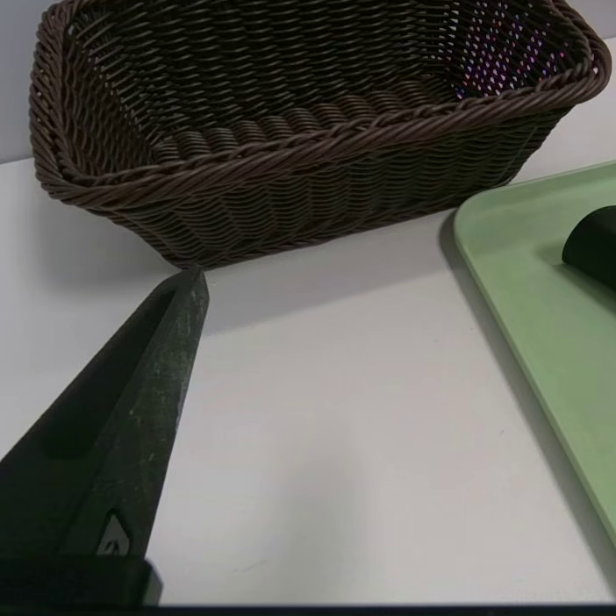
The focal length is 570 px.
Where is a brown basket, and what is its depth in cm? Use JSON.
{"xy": [272, 117], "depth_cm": 43.4}
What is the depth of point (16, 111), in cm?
40.4
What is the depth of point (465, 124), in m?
0.274
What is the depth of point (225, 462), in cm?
27.4
